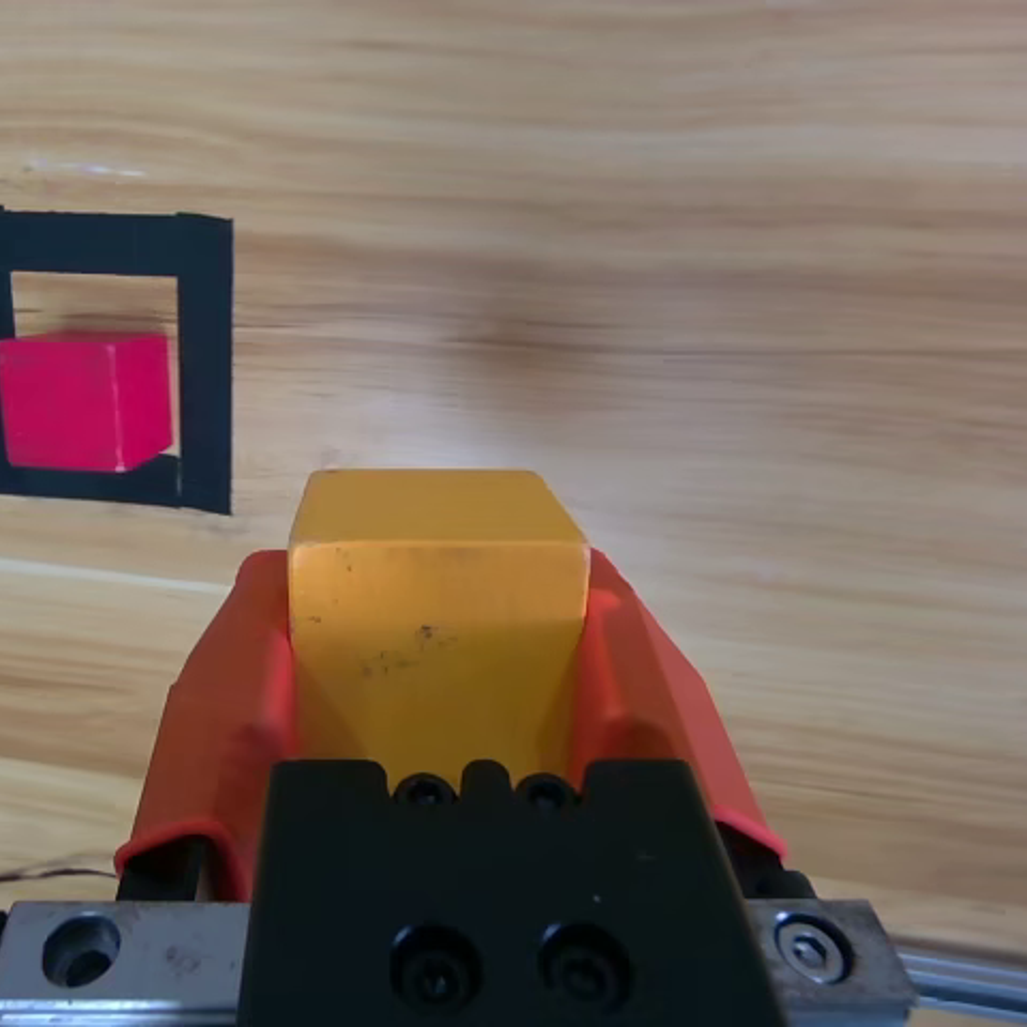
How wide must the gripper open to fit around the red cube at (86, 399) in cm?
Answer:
5.5
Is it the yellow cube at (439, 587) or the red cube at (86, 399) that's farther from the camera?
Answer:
red cube
